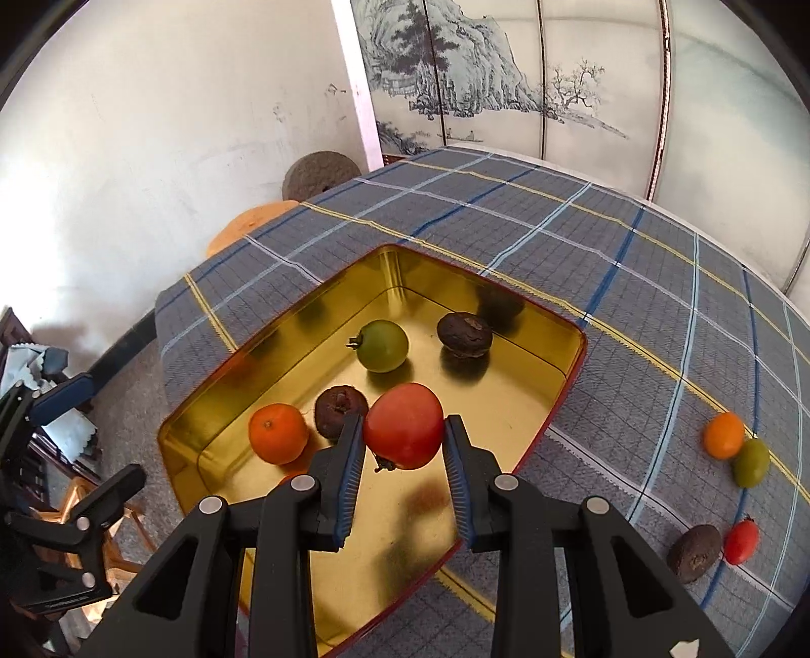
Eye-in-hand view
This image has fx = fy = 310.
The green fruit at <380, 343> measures 4cm across.
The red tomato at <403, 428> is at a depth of 10cm.
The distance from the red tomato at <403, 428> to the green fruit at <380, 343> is 11cm.
